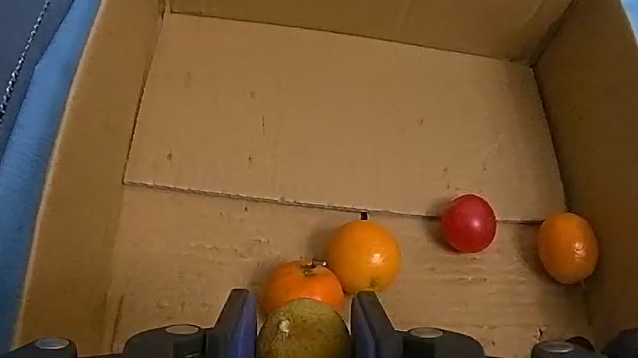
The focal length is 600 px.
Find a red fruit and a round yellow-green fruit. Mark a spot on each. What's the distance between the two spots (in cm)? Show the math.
Red fruit: pixel (467, 223), depth ≈ 31.3 cm
Round yellow-green fruit: pixel (302, 343), depth ≈ 12.7 cm
Gap across the image ≈ 8.7 cm
Depth gap = 31.3 − 12.7 = 18.6 cm
Straight-line distance = √(gap across the image² + depth gap²) = √(8.7² + 18.6²) = 20.5 cm
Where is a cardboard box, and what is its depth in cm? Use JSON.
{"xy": [288, 67], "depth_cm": 37.6}
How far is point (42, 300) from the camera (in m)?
0.193
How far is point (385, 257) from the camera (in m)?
0.289
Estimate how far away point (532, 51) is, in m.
0.401
